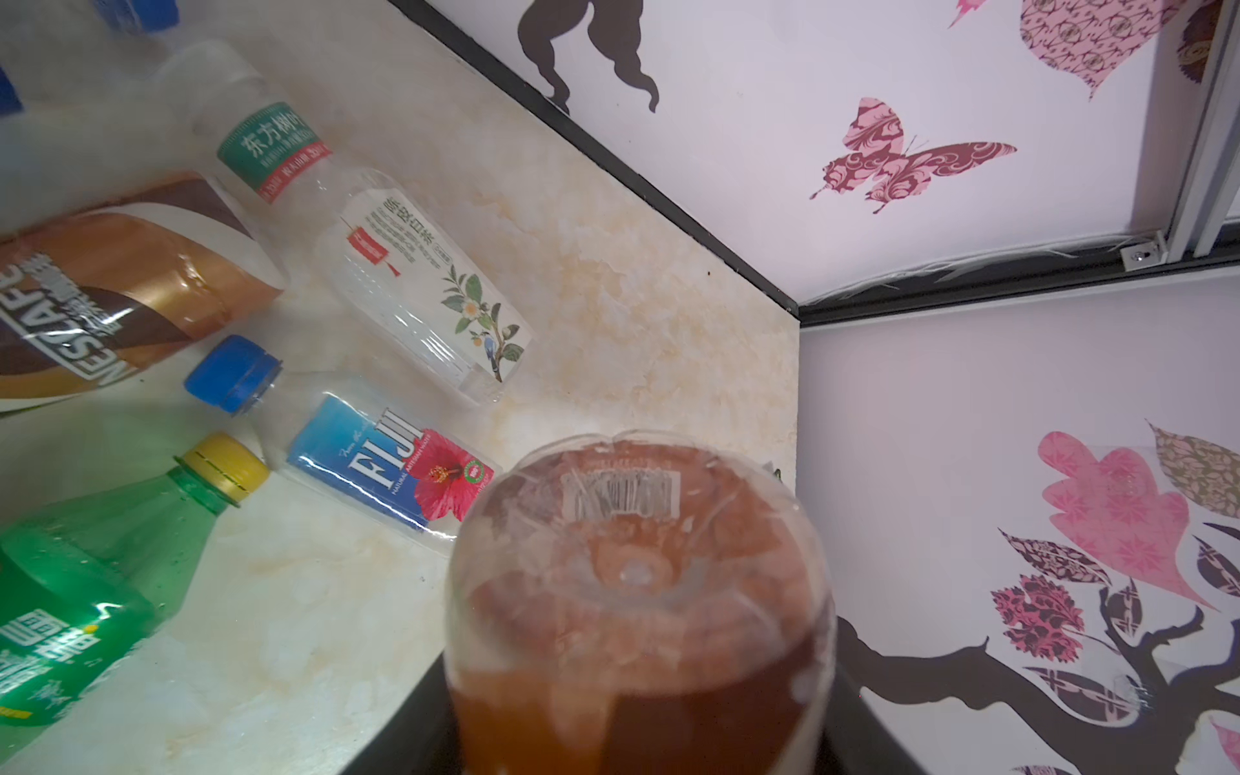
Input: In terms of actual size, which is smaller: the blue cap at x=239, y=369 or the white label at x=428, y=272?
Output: the blue cap
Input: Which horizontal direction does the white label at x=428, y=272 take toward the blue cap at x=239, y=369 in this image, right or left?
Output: left
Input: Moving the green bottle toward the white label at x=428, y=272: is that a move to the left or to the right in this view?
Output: right
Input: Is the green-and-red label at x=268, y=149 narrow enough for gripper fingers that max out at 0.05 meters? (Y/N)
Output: Y
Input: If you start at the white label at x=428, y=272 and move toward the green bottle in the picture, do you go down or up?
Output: down
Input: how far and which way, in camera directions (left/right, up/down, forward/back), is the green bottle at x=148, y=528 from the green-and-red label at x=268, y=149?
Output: left by 0.023 meters, down by 0.156 meters, back by 0.030 meters
